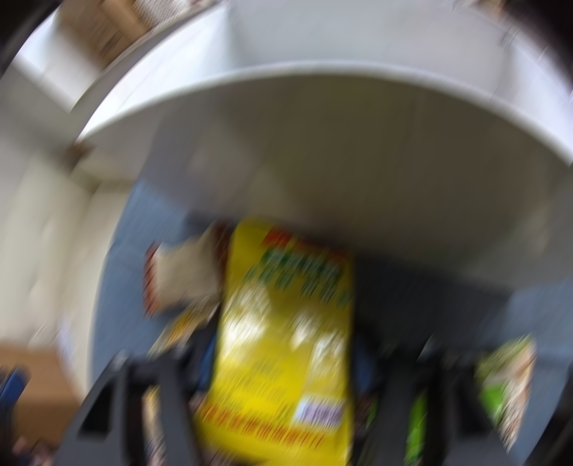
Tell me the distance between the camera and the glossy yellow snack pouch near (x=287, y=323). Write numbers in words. Nine centimetres.
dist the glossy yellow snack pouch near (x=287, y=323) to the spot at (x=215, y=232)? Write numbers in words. Nine centimetres.
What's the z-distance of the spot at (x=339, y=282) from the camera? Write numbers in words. Ten centimetres.
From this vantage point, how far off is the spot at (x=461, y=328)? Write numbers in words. Ten centimetres.
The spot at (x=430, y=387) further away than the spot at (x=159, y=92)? No.
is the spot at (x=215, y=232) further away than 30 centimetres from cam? No.
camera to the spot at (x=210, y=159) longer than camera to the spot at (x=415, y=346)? No.
